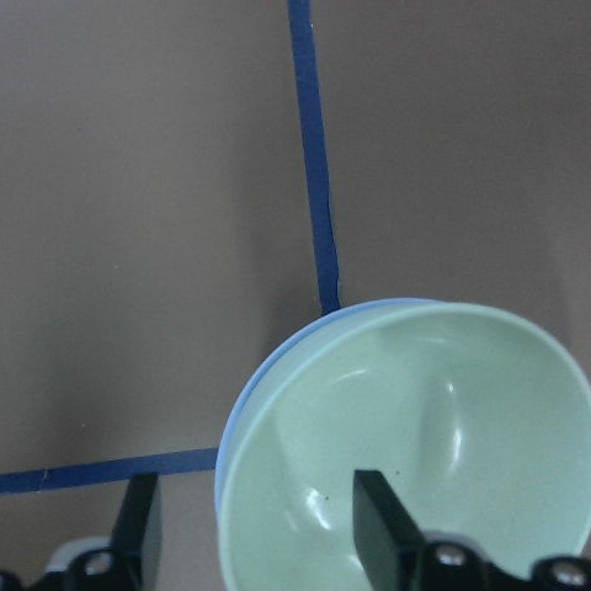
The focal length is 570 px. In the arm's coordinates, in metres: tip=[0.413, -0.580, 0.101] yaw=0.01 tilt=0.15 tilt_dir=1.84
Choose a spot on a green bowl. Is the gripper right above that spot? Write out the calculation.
Green bowl: pixel (454, 399)
Spot straight below the gripper: (250, 441)
Error right in the image ~ 0.082 m
Error up in the image ~ 0.016 m
Image right, in the arm's axes = (cos(yaw), sin(yaw)) = (cos(0.01), sin(0.01)) = (1.000, 0.010)
Image up, in the arm's axes = (-sin(yaw), cos(yaw)) = (-0.010, 1.000)
Move = error right * image right + error up * image up = 0.082 * (1.000, 0.010) + 0.016 * (-0.010, 1.000) = (0.082, 0.017) m
New position = tip + move = (0.413, -0.580) + (0.082, 0.017) = (0.495, -0.563) m
Length of the move = sqrt(0.082**2 + 0.017**2) = 0.084 m
Lined up (within 0.02 m)? 0.084 >= 0.02, so no
